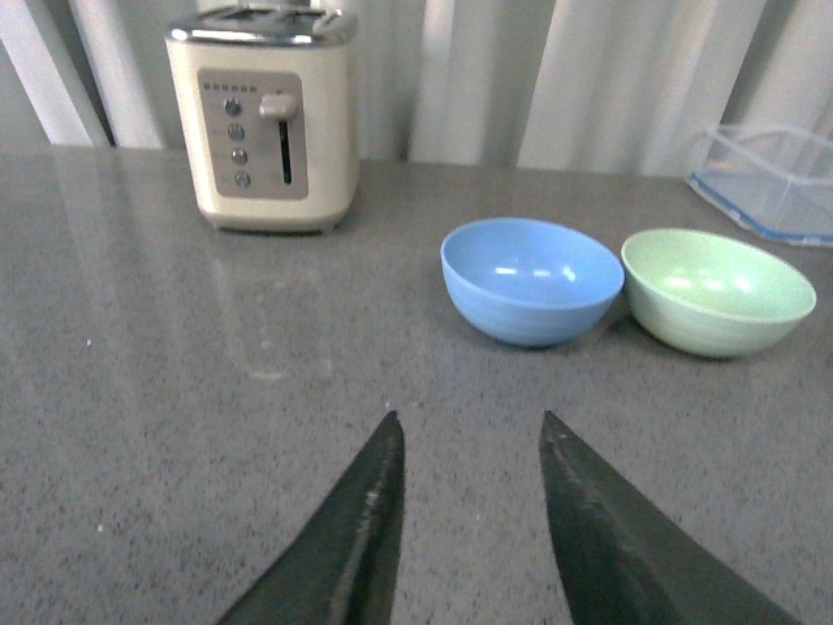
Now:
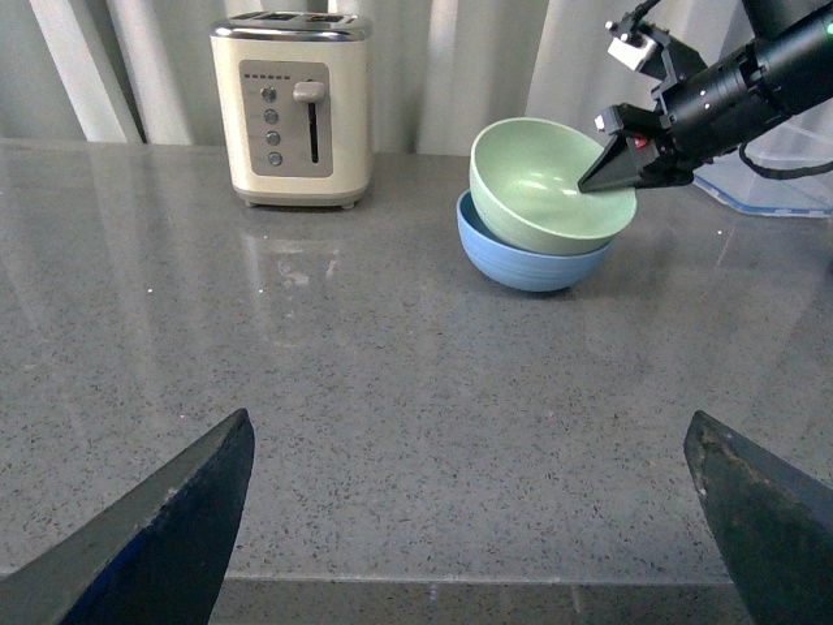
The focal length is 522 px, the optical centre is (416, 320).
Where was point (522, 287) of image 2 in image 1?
[517, 341]
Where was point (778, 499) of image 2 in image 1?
on the gripper
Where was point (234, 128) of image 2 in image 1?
[196, 144]
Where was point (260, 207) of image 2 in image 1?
[229, 231]
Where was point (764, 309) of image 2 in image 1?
[797, 368]
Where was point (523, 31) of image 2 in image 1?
[528, 28]
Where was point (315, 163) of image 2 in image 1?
[288, 184]
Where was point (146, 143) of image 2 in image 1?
[114, 146]
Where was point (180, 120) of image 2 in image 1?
[150, 122]
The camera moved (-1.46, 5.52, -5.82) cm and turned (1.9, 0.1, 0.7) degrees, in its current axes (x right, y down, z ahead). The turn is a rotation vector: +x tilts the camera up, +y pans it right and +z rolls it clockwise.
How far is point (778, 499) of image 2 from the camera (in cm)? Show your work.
In image 1: it moves with the camera, so can't triangulate
Depth by eye ≈ 7.7 cm
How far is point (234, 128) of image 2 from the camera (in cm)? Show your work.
In image 1: (196, 144)
Lens distortion: small
With the camera's turn undone = (196, 144) rotated by (-1.9, -0.1, -0.7) degrees = (195, 166)
Shift in x = 195 - 234 = -39 px
Pixels from centre = 195 - 416 = -221 px
Depth = (focal length * move right - pixels from centre * move ahead) / shift = (522 * (-1.46) - (-221) * (-5.82)) / (-39) = (-762.12 - 1286.22) / (-39) = -2048.34 / (-39) = 52.5 cm
